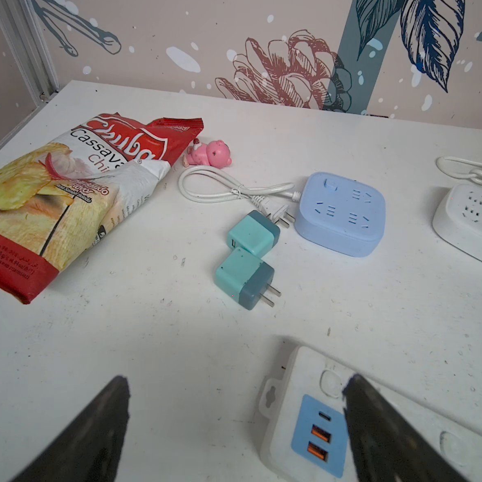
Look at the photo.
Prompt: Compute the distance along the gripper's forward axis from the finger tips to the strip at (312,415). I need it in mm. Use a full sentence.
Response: In the pointing direction, the distance still to close between the jaws and the strip at (312,415) is 55 mm.

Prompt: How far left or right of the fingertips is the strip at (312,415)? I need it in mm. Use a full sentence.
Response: I need to move sideways to line up with the strip at (312,415), and the move is 54 mm to the right.

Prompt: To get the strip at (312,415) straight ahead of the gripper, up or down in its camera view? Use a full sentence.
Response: Going by the hand-eye camera, the hand must shift toward the strip at (312,415) down.

